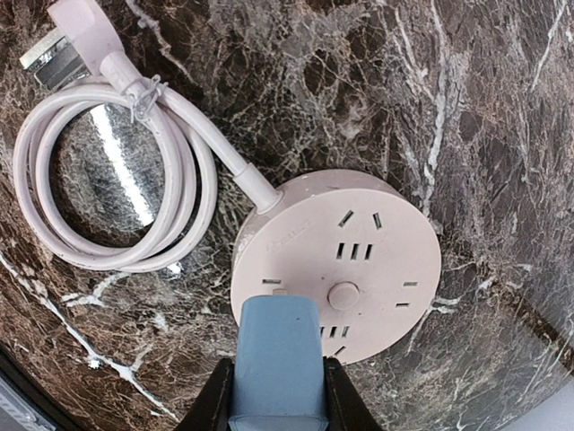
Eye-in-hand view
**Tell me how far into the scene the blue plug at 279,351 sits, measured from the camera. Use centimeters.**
8.3 cm

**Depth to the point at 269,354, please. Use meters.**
0.082 m

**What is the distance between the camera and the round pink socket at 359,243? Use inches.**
4.9 in

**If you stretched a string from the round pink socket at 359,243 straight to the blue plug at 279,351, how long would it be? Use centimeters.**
5.9 cm

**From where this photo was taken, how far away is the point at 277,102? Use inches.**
5.0 in

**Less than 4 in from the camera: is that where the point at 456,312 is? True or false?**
false

